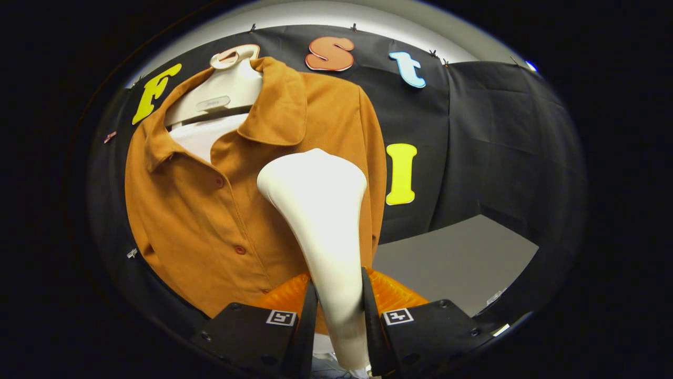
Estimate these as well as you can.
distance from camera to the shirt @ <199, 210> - 6.0 inches
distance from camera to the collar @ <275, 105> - 5.7 inches
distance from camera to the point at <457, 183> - 33.1 inches
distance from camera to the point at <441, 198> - 37.0 inches
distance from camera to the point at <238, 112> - 6.1 inches
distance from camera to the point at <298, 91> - 6.2 inches
